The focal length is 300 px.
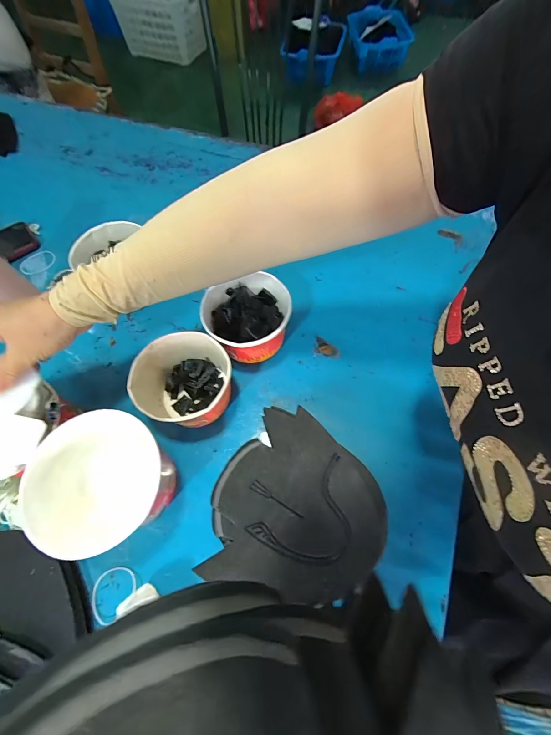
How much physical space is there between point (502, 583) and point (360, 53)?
268.1 cm

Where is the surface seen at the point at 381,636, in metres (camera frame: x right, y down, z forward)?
(0.046, 0.116, 0.130)

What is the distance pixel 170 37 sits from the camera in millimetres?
1927

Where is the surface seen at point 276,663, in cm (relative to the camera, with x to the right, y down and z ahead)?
(0.0, 10.1, 10.3)

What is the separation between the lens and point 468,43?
17.1 cm

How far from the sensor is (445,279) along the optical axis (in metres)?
0.52

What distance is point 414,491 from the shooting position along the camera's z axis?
37.9 centimetres

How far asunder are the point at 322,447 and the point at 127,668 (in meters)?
0.29

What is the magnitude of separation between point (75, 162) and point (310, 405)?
0.75 metres

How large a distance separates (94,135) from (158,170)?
198 millimetres

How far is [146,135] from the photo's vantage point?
2.244 ft

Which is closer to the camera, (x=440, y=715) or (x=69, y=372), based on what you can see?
(x=440, y=715)

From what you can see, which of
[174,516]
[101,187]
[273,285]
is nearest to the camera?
[174,516]

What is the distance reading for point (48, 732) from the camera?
0.256 ft

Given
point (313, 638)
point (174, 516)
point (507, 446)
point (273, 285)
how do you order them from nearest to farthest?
point (313, 638), point (507, 446), point (174, 516), point (273, 285)

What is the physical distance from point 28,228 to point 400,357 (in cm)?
70.6

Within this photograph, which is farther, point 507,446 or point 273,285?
point 273,285

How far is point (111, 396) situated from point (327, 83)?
237.9 centimetres

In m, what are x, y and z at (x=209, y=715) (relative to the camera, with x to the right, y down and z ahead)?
(-0.020, 0.105, 0.091)

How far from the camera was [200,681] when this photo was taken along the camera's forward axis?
9.5 centimetres

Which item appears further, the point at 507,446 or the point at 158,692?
the point at 507,446

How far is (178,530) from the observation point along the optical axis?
369 mm

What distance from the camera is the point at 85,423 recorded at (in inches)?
12.64
